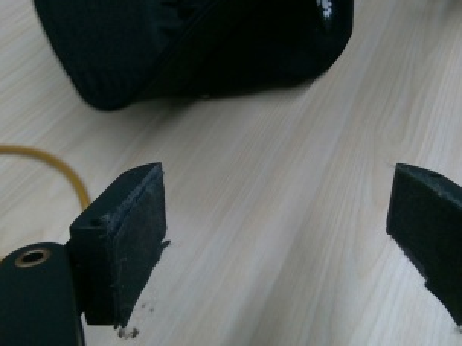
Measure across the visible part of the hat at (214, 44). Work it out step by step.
Physical span ≈ 19.9 cm
Opposite edges: (52, 44), (345, 44)
Span in pixels = 345 − 52 = 293 px
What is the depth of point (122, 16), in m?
0.209
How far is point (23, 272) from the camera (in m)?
0.060
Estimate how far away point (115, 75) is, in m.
0.193
